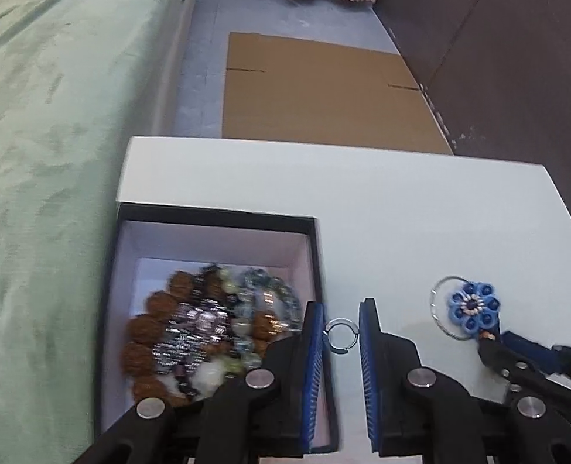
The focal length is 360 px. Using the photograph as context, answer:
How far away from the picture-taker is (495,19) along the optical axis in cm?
75.5

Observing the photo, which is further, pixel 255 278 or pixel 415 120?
pixel 415 120

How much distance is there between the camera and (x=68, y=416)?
16.1 centimetres

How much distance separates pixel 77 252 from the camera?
8.60 inches

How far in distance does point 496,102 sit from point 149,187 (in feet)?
3.049

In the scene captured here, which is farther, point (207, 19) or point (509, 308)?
point (207, 19)

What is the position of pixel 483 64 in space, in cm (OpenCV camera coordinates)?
(55.6, -48.8, 84.0)

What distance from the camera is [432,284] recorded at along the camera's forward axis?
9.74 inches

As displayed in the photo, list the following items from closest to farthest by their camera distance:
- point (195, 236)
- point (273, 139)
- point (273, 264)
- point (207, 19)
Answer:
point (195, 236), point (273, 264), point (273, 139), point (207, 19)

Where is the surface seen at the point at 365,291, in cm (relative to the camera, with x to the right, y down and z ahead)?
(5.3, 4.1, 23.6)

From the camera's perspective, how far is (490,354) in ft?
0.683

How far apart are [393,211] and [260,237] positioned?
0.130 meters

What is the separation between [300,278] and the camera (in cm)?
19.9

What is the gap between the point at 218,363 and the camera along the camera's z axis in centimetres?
17.4

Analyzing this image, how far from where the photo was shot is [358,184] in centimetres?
28.3

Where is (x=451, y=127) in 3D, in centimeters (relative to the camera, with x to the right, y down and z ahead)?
(52.1, -33.2, 102.1)

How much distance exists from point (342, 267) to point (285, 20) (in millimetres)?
1343

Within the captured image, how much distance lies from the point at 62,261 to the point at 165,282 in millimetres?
79

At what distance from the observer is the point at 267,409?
0.074 m

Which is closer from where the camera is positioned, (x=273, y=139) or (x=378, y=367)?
(x=378, y=367)

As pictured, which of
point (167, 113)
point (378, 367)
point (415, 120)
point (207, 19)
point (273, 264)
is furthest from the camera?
point (207, 19)

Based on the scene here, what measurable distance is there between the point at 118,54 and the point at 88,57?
0.115 ft

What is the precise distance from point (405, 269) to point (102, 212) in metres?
0.228
